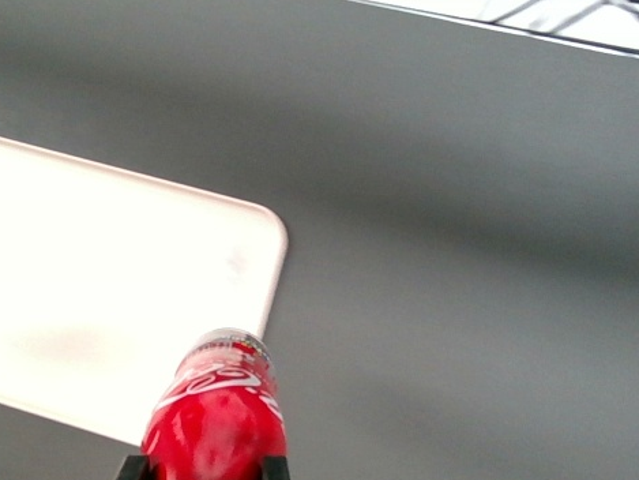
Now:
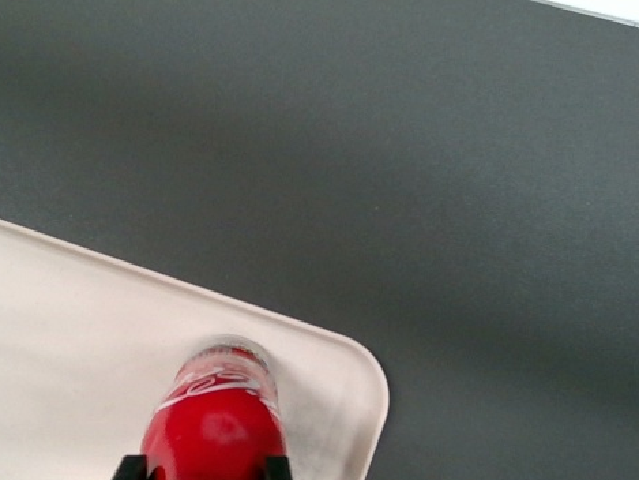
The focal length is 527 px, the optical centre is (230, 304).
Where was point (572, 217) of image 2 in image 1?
[384, 133]
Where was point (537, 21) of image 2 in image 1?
[360, 16]
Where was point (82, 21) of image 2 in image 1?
[95, 35]
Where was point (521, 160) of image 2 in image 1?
[353, 101]
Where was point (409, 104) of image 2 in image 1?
[287, 72]
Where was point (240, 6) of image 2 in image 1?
[186, 19]
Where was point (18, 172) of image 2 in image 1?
[65, 129]
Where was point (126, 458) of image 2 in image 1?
on the gripper
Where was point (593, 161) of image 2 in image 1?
[395, 99]
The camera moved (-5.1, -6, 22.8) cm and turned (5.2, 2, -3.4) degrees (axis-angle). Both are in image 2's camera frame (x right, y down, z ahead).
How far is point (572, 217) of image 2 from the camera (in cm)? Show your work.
In image 1: (384, 133)
Lens distortion: small
Corrected for the turn = (384, 133) rotated by (-5.2, -2, 3.4) degrees = (369, 194)
Parallax in x = 369 − 572 = -203 px
Pixels from centre = 369 − 230 = 139 px
Depth = (focal length × move right − pixels from centre × move ahead) ÷ parallax = (527 × (-5.1) − 139 × 22.8) ÷ (-203) = (-2687.7 − 3169.2) ÷ (-203) = -5856.9 ÷ (-203) = 28.9 cm
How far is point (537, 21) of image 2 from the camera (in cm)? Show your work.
In image 1: (360, 16)
Lens distortion: small
Corrected for the turn = (360, 16) rotated by (-5.2, -2, 3.4) degrees = (350, 84)
Parallax in x = 350 − 537 = -187 px
Pixels from centre = 350 − 230 = 120 px
Depth = (focal length × move right − pixels from centre × move ahead) ÷ parallax = (527 × (-5.1) − 120 × 22.8) ÷ (-187) = (-2687.7 − 2736) ÷ (-187) = -5423.7 ÷ (-187) = 29.0 cm
